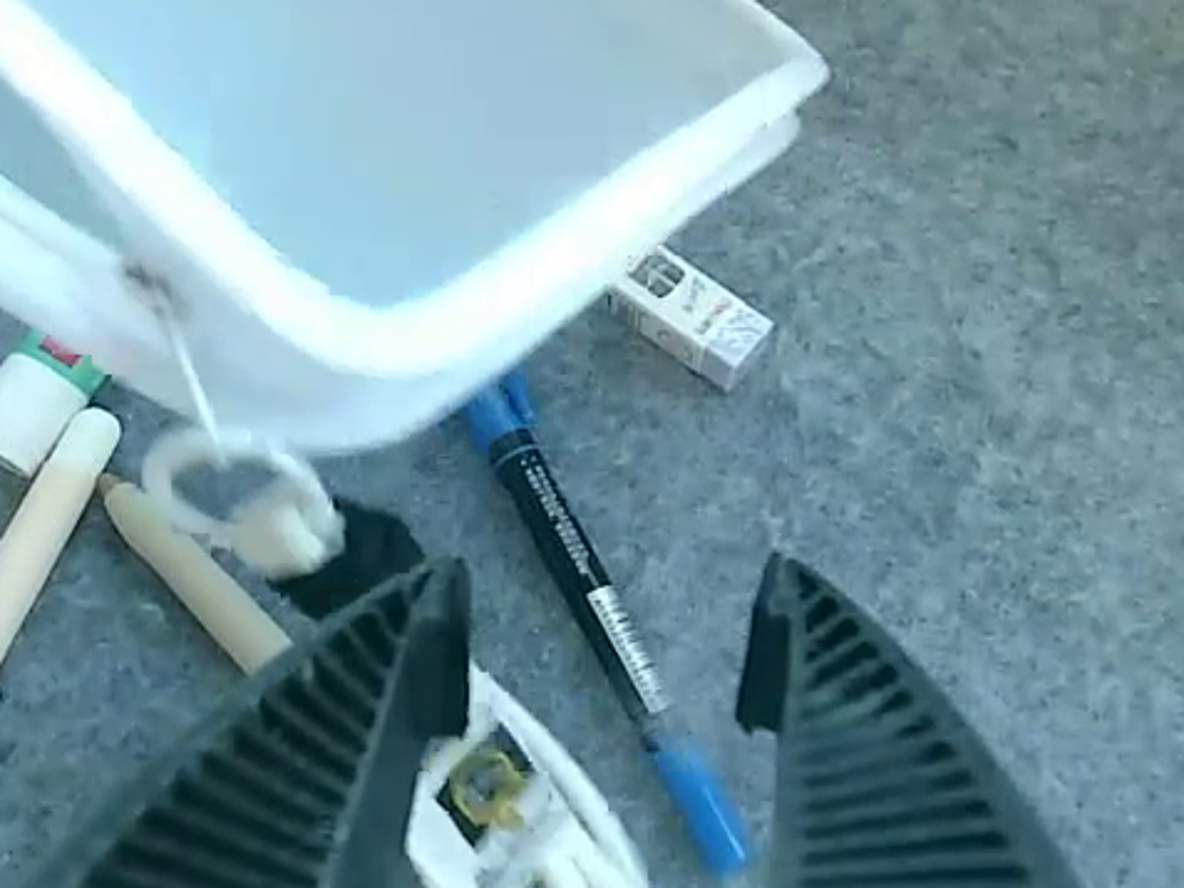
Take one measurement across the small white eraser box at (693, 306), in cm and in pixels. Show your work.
Physical size ≈ 2.1 cm
Edges: (662, 351), (713, 278)
Size in pixels = √((713 − 662)² + (351 − 278)²) = 89 px
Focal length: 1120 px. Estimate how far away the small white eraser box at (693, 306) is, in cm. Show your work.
Depth = focal length × physical size / size in pixels = 1120 × 2.1 / 89 = 26.4 cm
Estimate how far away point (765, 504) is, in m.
0.247
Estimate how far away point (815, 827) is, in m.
0.086
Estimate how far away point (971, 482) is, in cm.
25.0
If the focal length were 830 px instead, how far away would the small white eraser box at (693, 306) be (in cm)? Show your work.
Depth = focal length × physical size / size in pixels = 830 × 2.1 / 89 = 19.6 cm
